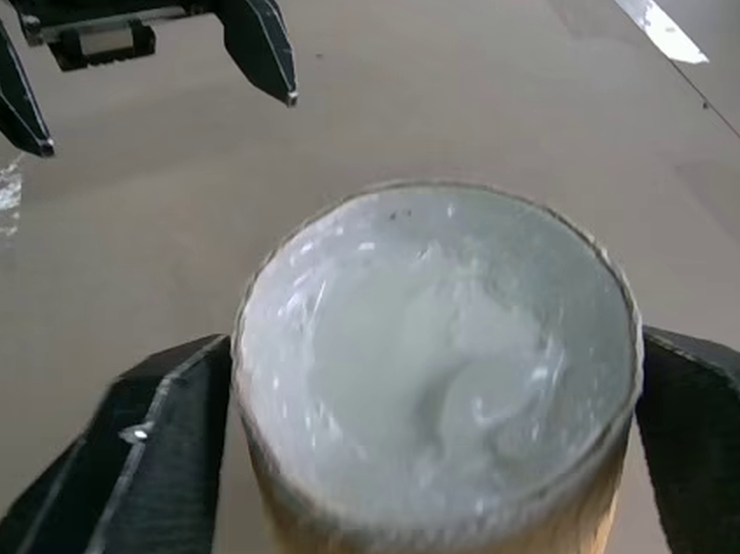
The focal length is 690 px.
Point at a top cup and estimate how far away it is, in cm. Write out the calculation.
Position in the image: (436, 420)
Endpoints: (247, 440), (627, 440)
Apparent size = 627 - 247 = 380 px
Real size ≈ 4.7 cm
Distance = focal length · real size / apparent size = 690 · 4.7 / 380 = 8.5 cm
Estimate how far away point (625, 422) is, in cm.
8.2
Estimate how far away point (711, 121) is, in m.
0.341
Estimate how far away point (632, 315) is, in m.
0.090
